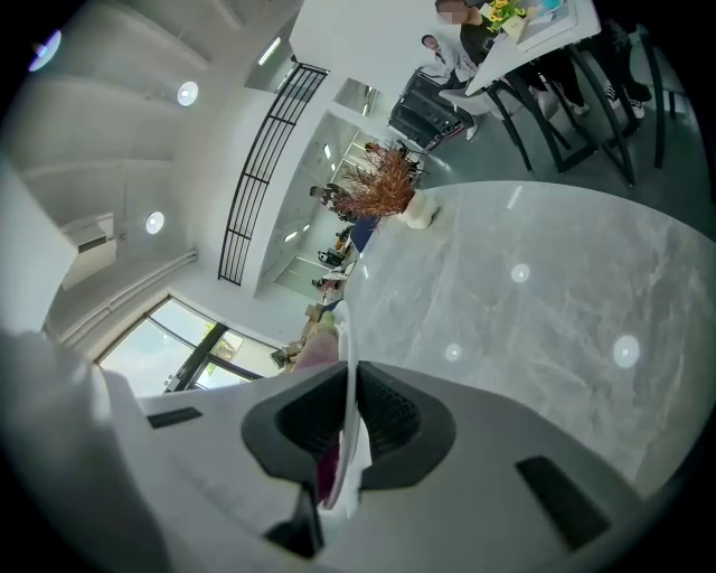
(1) Camera-to-pixel <374, 224> range?
Solution: 127 cm
(2) I'd like to know the distance between pixel <316, 168> and pixel <258, 144>.
Solution: 173 cm
(3) Which one's nearer, pixel <365, 316> or pixel <344, 137>?
Solution: pixel <365, 316>
